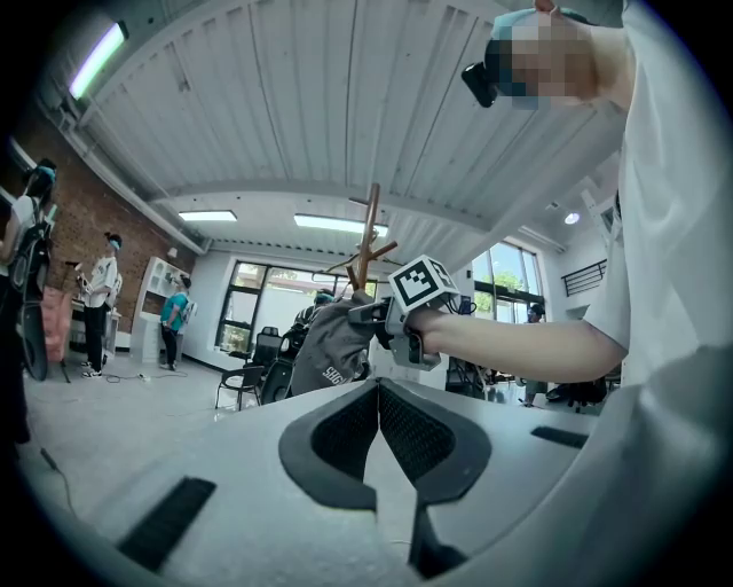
Prompt: How far does the rack at (368, 240) lie from the point of view of this shot?
Response: 1.6 ft

Prompt: what is distance of the surface at (317, 265) to the camera
Response: 12.1 ft

